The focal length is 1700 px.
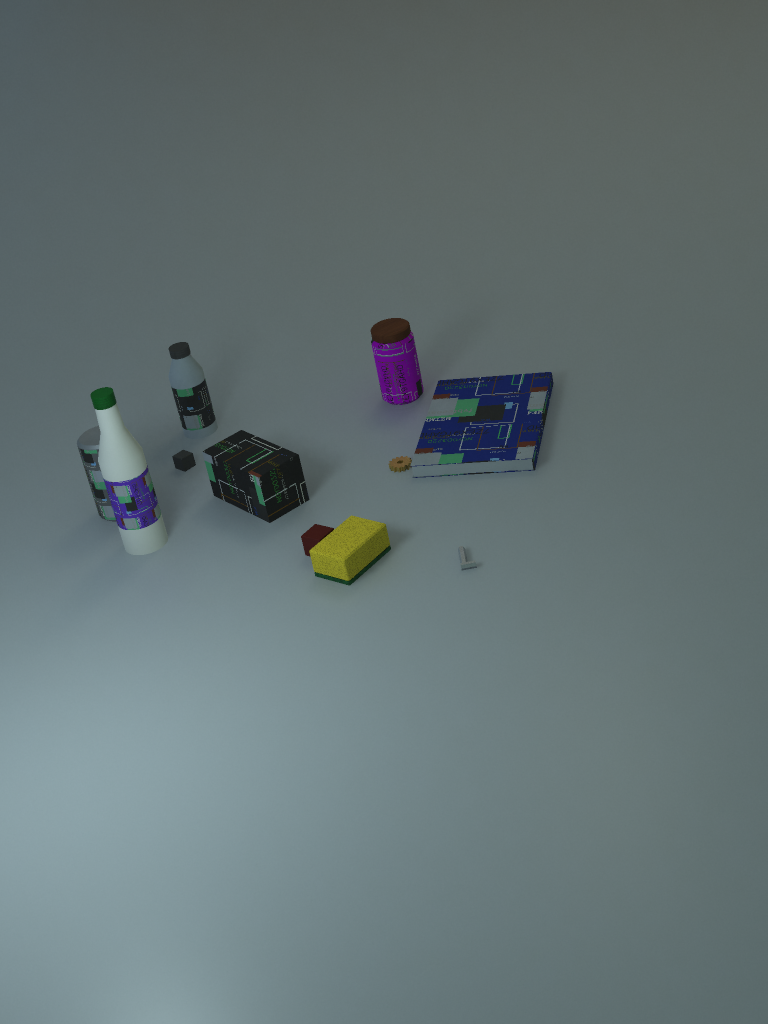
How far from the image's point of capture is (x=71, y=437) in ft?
8.586

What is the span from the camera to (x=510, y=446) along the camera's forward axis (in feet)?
7.570

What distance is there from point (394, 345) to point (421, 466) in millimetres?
234

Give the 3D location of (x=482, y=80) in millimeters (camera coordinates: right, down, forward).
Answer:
(218, -955, 3768)

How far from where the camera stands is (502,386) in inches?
96.90

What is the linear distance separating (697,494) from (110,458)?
0.754 meters

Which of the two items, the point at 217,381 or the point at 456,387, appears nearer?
the point at 456,387

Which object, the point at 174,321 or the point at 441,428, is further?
the point at 174,321

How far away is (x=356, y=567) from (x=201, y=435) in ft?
1.671

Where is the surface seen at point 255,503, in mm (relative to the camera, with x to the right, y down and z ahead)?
(-173, -11, 2291)

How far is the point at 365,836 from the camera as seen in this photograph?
5.642 feet

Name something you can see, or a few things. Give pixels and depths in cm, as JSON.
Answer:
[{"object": "book", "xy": [484, 425], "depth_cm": 237.1}, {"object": "gear", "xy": [400, 464], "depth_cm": 234.4}]

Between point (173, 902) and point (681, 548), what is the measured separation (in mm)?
760

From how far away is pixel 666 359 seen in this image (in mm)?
2482

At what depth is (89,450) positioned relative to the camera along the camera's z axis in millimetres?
2306

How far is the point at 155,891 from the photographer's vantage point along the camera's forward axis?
170.6 centimetres

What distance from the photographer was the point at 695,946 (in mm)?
1517

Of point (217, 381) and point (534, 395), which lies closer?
point (534, 395)
